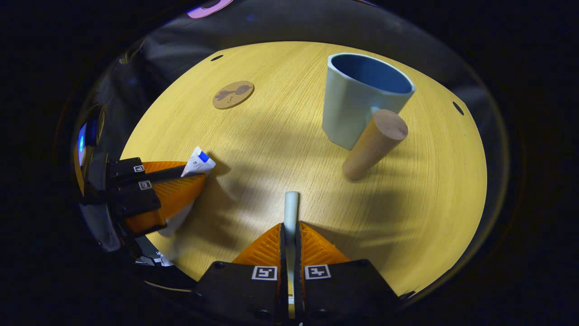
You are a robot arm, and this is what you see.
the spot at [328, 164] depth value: 0.162 m
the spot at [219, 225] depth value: 0.151 m
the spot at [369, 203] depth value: 0.141 m
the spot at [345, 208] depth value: 0.143 m
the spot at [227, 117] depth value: 0.204 m
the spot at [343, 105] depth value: 0.103 m
